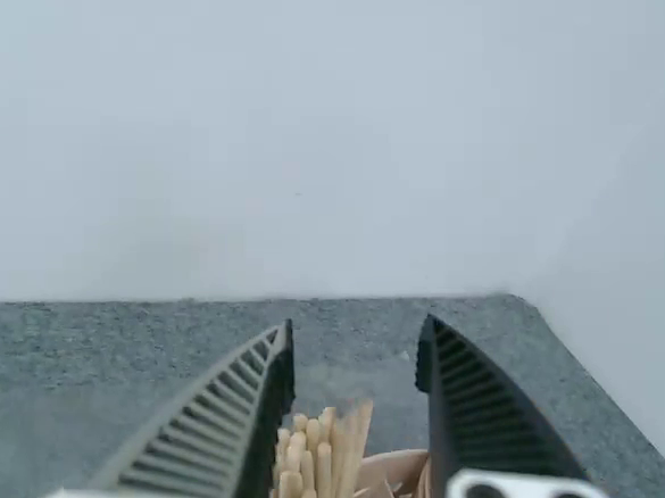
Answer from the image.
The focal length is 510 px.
(1) How far from the camera would you say the surface at (498, 47) is? Reply in plain English.
Solution: Relative to the camera, the surface at (498, 47) sits at a depth of 450 millimetres.
(2) So how far is the surface at (600, 3) from the surface at (114, 363)? Reply in plain English.
Solution: The surface at (600, 3) and the surface at (114, 363) are 521 millimetres apart.
(3) Would you say the white wall @ (337, 129) sits under 300 millimetres away from the camera?
Solution: No.
